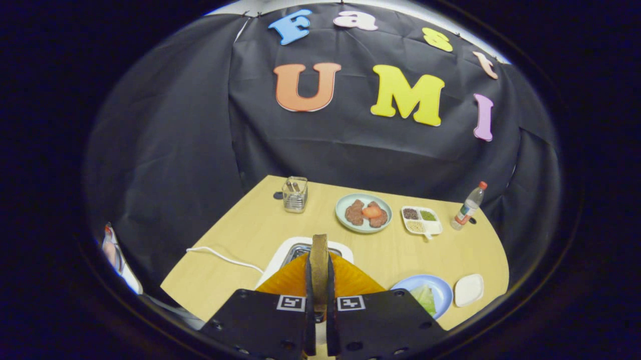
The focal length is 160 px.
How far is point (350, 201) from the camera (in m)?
0.606
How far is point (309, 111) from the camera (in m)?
0.689
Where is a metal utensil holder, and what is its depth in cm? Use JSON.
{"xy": [294, 186], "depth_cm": 49.4}
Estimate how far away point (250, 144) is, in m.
0.795
